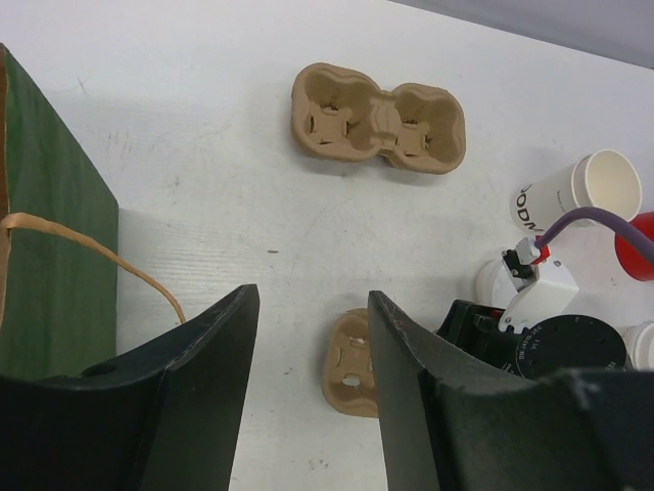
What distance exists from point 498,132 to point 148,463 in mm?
612

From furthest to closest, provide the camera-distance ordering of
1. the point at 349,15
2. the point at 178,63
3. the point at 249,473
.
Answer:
the point at 349,15, the point at 178,63, the point at 249,473

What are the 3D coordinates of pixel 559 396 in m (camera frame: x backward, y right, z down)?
(-0.034, 0.020, 0.012)

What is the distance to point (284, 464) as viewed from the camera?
41.6 centimetres

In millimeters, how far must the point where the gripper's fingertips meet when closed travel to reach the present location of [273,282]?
295

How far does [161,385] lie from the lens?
0.219 feet

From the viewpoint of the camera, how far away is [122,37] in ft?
1.386

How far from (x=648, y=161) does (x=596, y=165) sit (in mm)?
325

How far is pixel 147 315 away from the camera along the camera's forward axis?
39.5 cm

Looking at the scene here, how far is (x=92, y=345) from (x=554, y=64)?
726 millimetres

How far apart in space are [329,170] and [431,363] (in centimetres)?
41.7

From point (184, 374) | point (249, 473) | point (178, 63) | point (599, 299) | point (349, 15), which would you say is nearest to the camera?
point (184, 374)

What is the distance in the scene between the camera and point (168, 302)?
1.326 ft

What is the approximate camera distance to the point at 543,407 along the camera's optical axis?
0.036m

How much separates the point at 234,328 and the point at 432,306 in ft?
1.372

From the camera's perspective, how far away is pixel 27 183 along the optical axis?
16.0 centimetres

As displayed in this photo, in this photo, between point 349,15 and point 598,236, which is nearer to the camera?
point 349,15

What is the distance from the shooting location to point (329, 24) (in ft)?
1.660

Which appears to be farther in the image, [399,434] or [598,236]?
[598,236]

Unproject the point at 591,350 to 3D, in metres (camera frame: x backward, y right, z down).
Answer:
(-0.244, 0.163, 0.061)

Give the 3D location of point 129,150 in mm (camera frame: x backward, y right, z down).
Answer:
(-410, -201, -102)

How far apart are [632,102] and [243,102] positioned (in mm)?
658

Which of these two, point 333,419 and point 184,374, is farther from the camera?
point 333,419

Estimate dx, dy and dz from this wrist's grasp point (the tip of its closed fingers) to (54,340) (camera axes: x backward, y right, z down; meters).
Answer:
(-0.040, -0.124, 0.026)

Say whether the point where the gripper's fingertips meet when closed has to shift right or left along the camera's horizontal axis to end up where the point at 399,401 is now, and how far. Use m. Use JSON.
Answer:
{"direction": "right", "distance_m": 0.021}

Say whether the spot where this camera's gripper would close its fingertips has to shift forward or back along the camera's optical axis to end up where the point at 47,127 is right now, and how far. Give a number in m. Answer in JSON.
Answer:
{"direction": "forward", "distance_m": 0.036}

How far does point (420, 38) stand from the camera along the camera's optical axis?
0.550 metres
